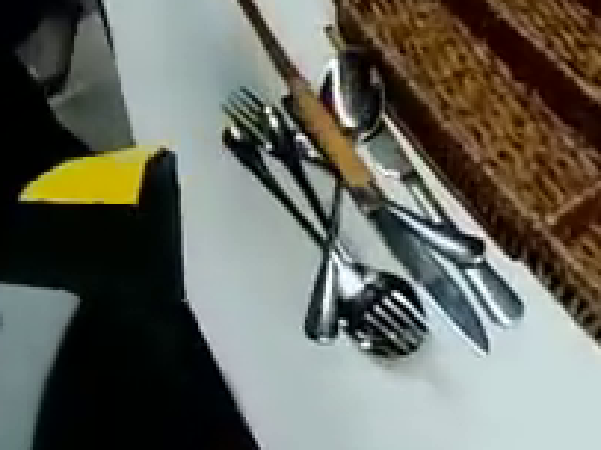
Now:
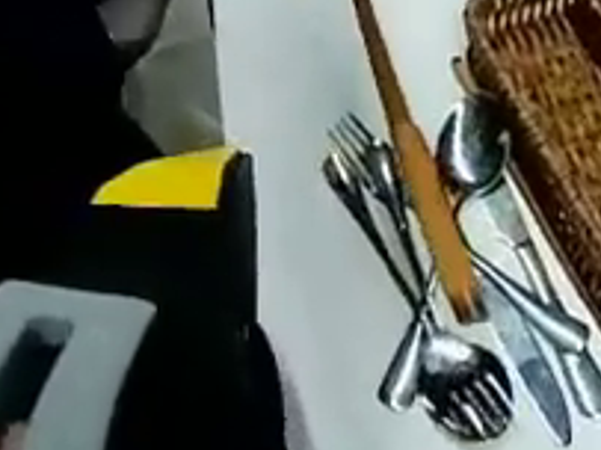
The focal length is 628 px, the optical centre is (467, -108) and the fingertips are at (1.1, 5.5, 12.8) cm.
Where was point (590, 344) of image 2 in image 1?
[487, 256]
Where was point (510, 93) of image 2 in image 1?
[378, 46]
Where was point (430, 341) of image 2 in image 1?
[340, 274]
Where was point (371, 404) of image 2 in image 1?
[298, 340]
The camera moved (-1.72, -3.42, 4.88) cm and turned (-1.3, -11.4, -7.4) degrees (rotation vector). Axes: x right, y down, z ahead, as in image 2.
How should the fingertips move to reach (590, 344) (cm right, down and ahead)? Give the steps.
In image 1: (487, 256)
Lens distortion: too large to triangulate
Estimated depth ~ 26.2 cm
Right of the camera ~ 6.5 cm
Down from the camera ~ 23.8 cm
Offset = (right, down, depth) - fingertips = (6.5, 23.8, 26.2) - (1.1, 5.5, 12.8) = (5.4, 18.3, 13.4) cm
Between the fingers? no
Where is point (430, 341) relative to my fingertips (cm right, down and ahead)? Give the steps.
In image 1: (340, 274)
Lens distortion: too large to triangulate
Estimated depth ~ 26.0 cm
Right of the camera ~ -1.9 cm
Down from the camera ~ 23.0 cm
Offset = (right, down, depth) - fingertips = (-1.9, 23.0, 26.0) - (1.1, 5.5, 12.8) = (-3.0, 17.5, 13.2) cm
Between the fingers? no
